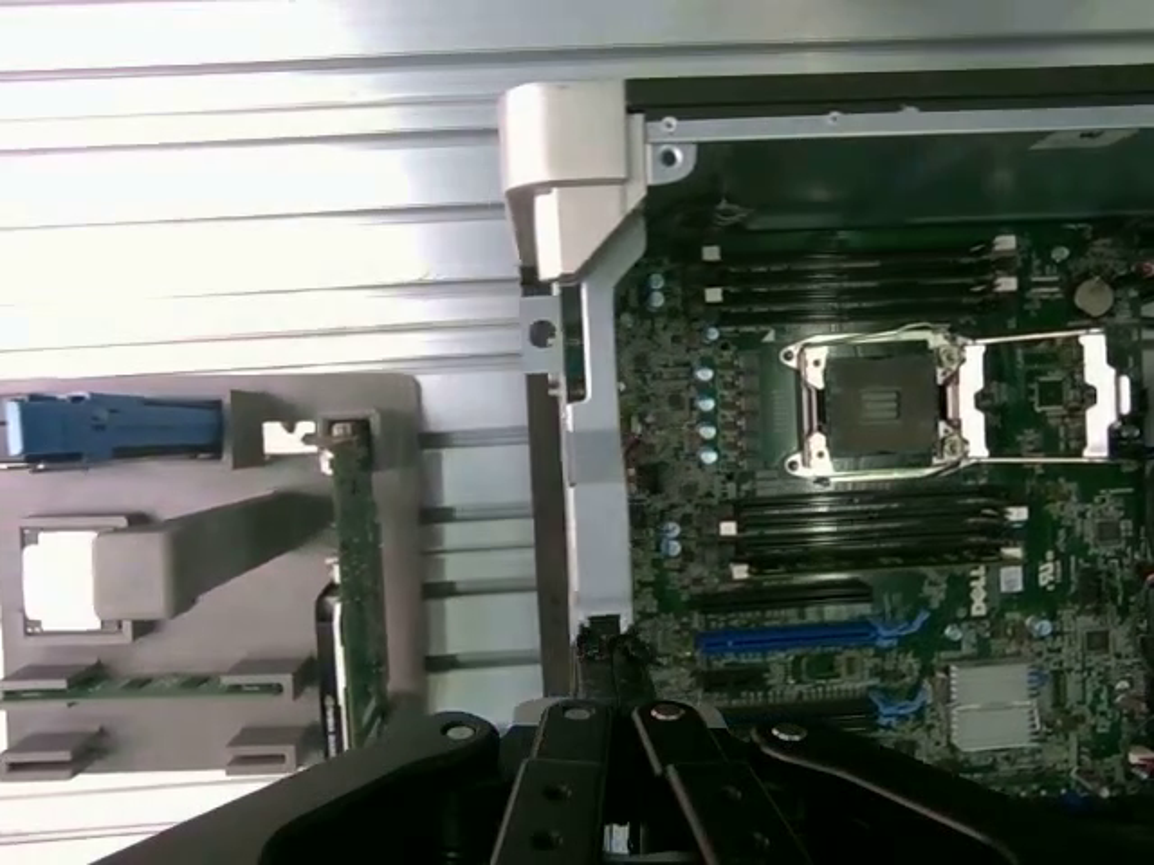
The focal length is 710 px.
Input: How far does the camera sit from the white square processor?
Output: Roughly 351 mm.
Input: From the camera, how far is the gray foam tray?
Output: Roughly 372 mm.
